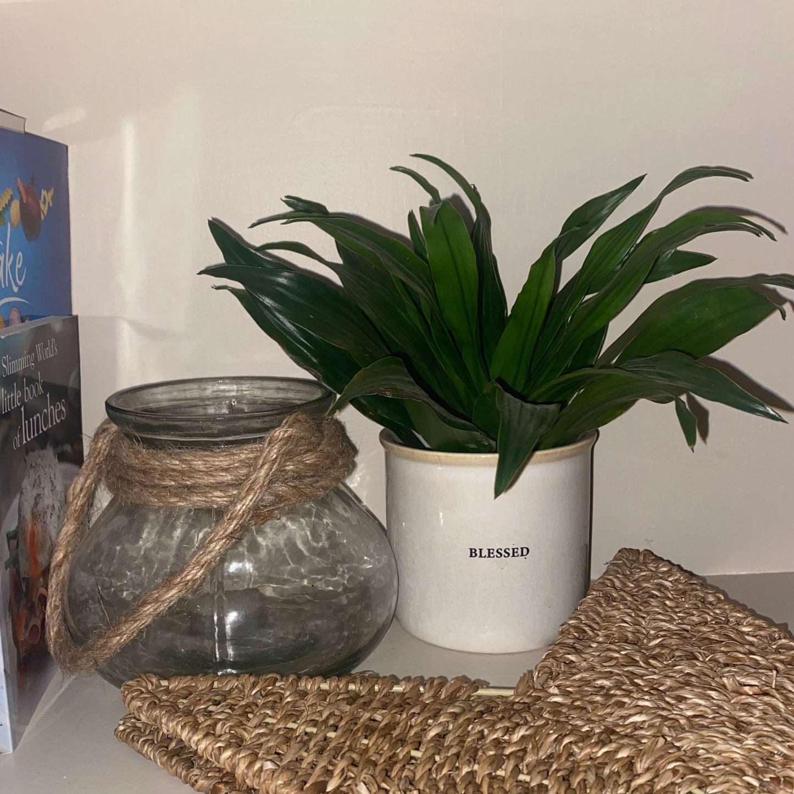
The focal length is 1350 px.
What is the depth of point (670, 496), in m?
0.936
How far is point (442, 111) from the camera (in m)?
0.886
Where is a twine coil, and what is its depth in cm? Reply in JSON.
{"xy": [189, 484], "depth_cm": 73.5}
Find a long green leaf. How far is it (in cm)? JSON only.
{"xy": [632, 282], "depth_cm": 74.6}
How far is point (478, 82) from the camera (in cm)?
88.5
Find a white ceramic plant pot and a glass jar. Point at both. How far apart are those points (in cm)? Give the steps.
White ceramic plant pot: at (488, 544), depth ~ 78.3 cm
Glass jar: at (260, 577), depth ~ 74.9 cm
Offset across the image ~ 13.0 cm
Depth offset = 78.3 - 74.9 = 3.4 cm
Straight-line distance = sqrt(offset across the image**2 + depth offset**2) = sqrt(13.0**2 + 3.4**2) = 13.4 cm
